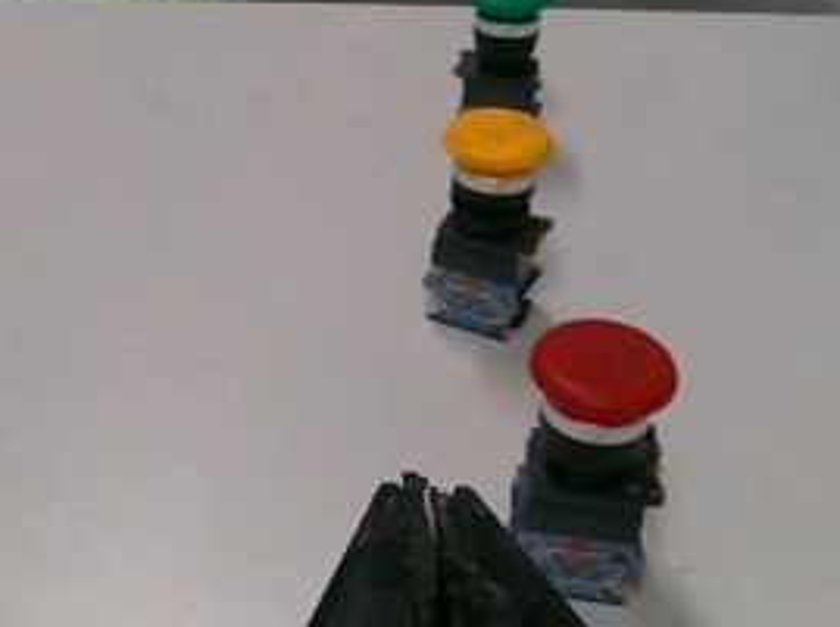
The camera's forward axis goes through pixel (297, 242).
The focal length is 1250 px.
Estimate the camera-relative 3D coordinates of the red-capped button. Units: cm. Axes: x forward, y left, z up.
(31.9, -7.7, -3.3)
